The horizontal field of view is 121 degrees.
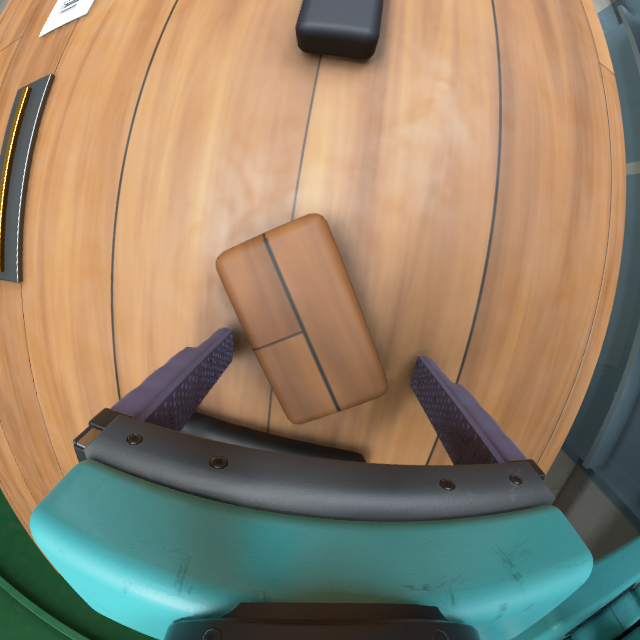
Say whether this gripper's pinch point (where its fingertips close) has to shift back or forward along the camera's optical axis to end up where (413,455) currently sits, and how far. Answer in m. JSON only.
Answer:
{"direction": "forward", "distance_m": 0.026}

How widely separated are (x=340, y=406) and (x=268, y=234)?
111 mm

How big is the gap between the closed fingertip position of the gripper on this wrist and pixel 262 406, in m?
0.063

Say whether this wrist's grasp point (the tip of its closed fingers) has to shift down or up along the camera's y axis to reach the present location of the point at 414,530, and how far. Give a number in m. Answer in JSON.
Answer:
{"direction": "down", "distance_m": 0.017}

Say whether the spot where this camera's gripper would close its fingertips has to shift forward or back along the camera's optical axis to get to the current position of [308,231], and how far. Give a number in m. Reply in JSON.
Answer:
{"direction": "back", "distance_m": 0.050}

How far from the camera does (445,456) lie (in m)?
0.233

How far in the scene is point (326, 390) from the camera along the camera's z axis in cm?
17.9

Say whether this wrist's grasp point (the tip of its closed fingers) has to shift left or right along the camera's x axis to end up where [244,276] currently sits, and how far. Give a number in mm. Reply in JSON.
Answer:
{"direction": "left", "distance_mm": 45}

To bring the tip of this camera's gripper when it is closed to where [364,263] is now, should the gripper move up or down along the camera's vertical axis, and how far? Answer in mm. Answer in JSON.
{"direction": "up", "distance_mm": 64}

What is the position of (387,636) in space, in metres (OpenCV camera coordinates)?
(0.009, 0.042, 0.023)

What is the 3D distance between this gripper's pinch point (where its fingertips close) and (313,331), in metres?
0.042

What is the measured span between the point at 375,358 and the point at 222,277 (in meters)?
0.101

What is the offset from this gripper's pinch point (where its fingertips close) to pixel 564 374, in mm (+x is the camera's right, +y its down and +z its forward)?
(224, 24, 8)

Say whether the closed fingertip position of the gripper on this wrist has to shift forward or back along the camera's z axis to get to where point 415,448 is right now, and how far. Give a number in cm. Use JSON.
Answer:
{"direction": "forward", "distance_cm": 2.4}

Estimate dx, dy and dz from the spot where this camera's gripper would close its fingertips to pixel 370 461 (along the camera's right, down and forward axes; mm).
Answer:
(39, 92, 27)

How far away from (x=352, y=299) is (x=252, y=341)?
2.46 inches

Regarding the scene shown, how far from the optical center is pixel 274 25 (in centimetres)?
15.0

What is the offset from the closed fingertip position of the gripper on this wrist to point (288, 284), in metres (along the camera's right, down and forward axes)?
(-0.020, -0.046, -0.042)

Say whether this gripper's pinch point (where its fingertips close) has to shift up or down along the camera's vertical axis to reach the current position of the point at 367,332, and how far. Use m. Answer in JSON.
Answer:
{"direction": "up", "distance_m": 0.020}

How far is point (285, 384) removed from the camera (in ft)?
0.586
